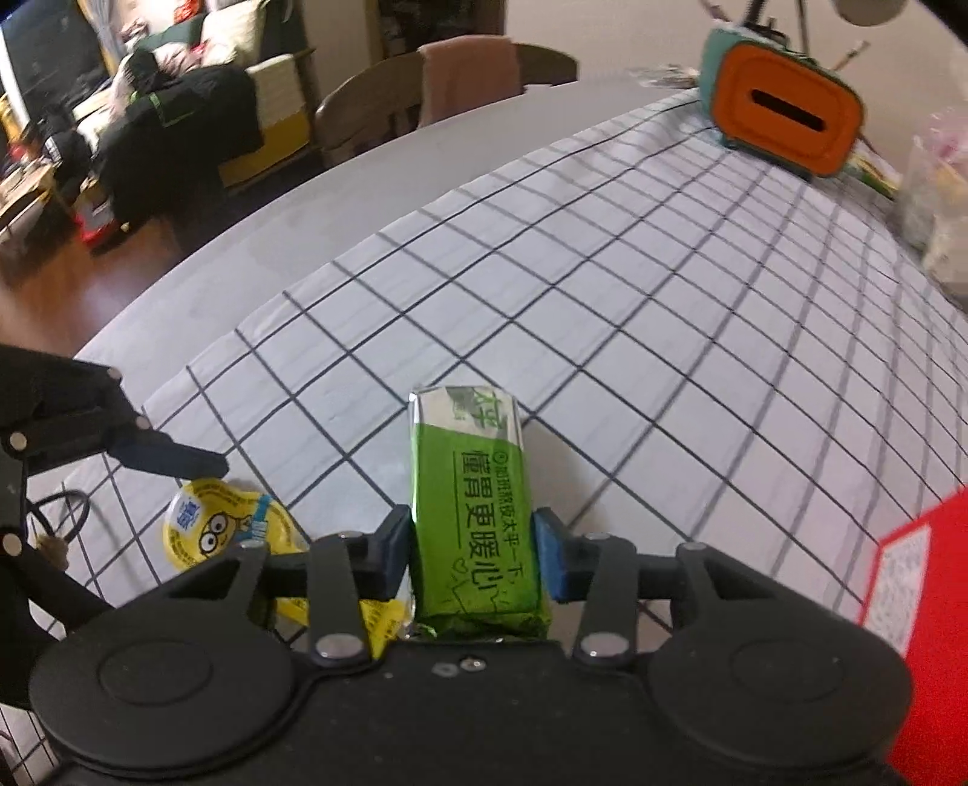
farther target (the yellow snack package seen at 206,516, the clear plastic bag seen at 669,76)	the clear plastic bag
